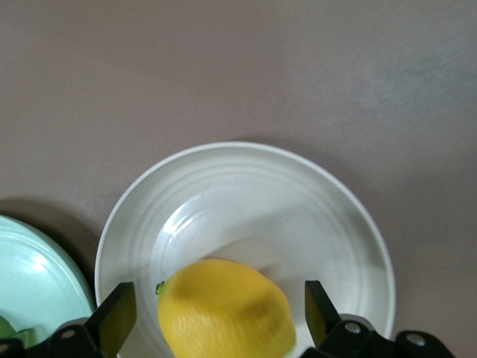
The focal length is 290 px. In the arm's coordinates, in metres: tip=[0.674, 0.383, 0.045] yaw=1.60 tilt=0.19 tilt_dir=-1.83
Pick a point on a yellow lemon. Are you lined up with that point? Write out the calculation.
Yellow lemon: pixel (223, 310)
Where the gripper would land: (225, 278)
Gap right in the picture ≈ 0.003 m
Gap up in the picture ≈ -0.011 m
Picture right, in the arm's axes = (cos(yaw), sin(yaw)) = (cos(1.60), sin(1.60)) = (-0.029, 1.000)
Picture up, in the arm's axes = (-sin(yaw), cos(yaw)) = (-1.000, -0.029)
Move = gap right × picture right + gap up × picture up = 0.003 × (-0.029, 1.000) + (-0.011) × (-1.000, -0.029) = (0.011, 0.003) m
Target = tip + move = (0.674, 0.383) + (0.011, 0.003) = (0.685, 0.386) m
Length of the move = √(0.011² + 0.003²) = 0.011 m
Lined up (within 0.02 m)? 0.011 < 0.02, so yes
